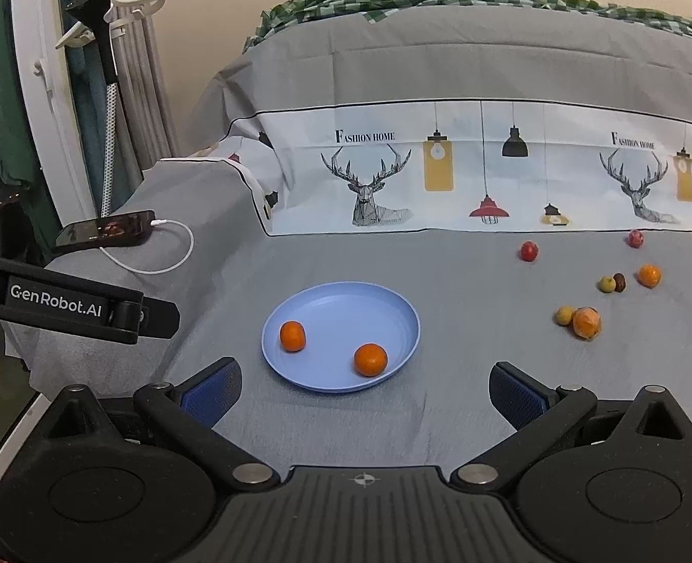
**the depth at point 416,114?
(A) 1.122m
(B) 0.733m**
(B)

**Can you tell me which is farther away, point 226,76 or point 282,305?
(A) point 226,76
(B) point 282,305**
(A)

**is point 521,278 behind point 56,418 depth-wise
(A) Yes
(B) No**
(A)

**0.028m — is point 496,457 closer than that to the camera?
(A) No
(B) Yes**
(A)

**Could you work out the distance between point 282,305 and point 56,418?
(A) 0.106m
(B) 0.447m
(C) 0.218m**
(B)

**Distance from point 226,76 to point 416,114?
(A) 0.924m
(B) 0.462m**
(B)

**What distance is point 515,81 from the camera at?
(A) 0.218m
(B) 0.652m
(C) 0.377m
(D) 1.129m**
(B)

